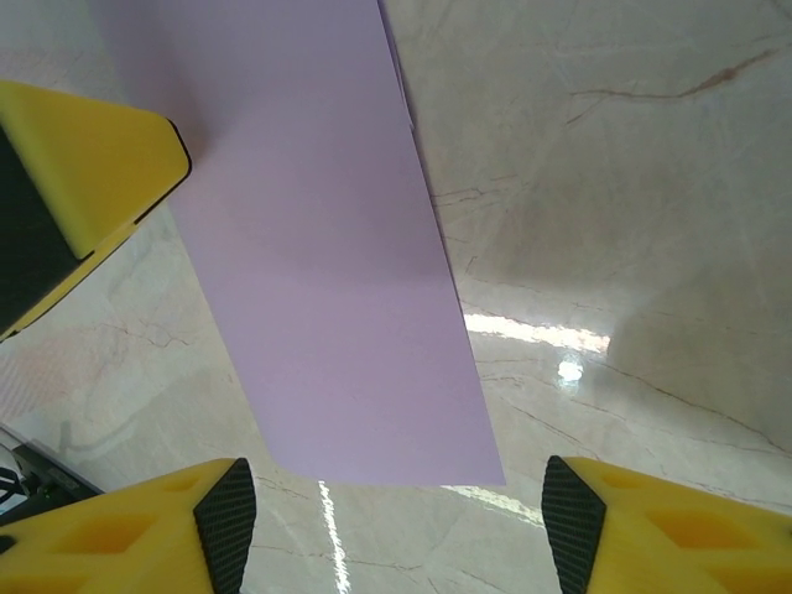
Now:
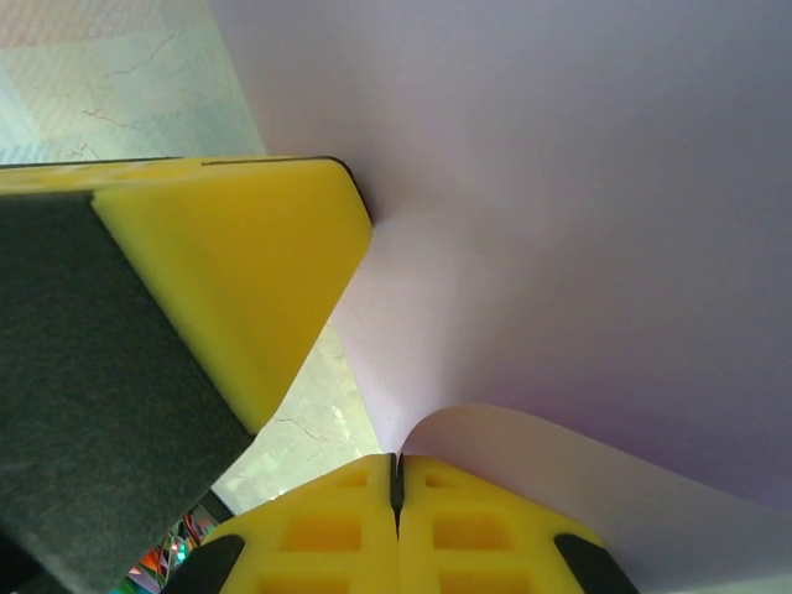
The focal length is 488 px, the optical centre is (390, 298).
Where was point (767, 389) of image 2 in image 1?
[348, 146]
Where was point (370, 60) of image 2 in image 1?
[184, 41]
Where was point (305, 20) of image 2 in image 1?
[153, 27]
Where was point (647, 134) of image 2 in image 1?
[283, 44]
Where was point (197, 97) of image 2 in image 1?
[98, 90]
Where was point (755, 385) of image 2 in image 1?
[345, 146]
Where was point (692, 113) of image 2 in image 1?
[291, 32]
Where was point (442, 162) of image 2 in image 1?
[221, 85]
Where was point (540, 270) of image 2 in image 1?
[268, 127]
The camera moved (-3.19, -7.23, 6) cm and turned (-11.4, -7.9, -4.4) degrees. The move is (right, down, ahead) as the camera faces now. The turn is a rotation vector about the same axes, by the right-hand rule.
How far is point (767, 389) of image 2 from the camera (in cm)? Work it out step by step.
Match in image 1: (348, 146)
Lens distortion: small
Corrected for the turn = (348, 146) rotated by (11.4, 7.9, 4.4) degrees = (432, 31)
Disparity in y = 31 − 389 = -358 px
Pixels from centre = 31 − 298 = -267 px
Depth = (focal length × move down − pixels from centre × move ahead) ÷ disparity = (488 × (-7.23) − (-267) × 6) ÷ (-358) = (-3528.24 − (-1602)) ÷ (-358) = -1926.24 ÷ (-358) = 5.4 cm
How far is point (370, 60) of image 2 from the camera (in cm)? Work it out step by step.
Match in image 1: (184, 41)
Lens distortion: small
Corrected for the turn = (184, 41) rotated by (11.4, 7.9, 4.4) degrees = (262, -97)
Disparity in y = -97 − 60 = -157 px
Pixels from centre = -97 − 298 = -395 px
Depth = (focal length × move down − pixels from centre × move ahead) ÷ disparity = (488 × (-7.23) − (-395) × 6) ÷ (-157) = (-3528.24 − (-2370)) ÷ (-157) = -1158.24 ÷ (-157) = 7.4 cm
